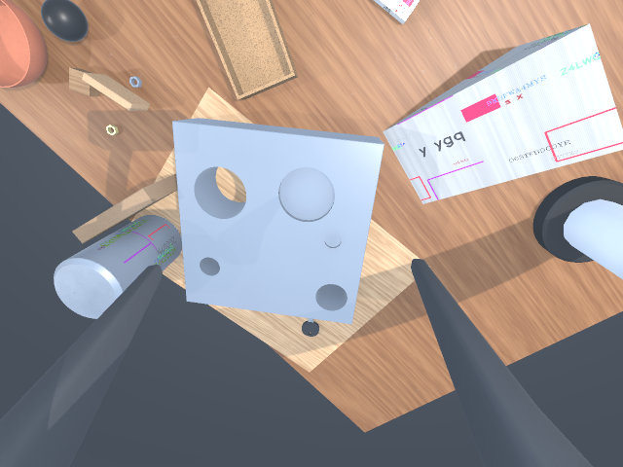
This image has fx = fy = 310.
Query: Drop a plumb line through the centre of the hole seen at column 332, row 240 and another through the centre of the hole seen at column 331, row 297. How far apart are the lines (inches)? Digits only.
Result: 2.7
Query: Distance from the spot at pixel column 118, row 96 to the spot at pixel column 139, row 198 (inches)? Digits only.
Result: 4.0
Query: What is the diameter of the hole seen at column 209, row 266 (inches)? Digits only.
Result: 0.9
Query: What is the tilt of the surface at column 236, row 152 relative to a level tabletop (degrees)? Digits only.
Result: 0
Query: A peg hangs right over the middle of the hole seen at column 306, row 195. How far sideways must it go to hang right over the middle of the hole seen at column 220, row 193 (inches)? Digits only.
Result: 3.3
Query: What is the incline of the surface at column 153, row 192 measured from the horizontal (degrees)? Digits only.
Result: 90
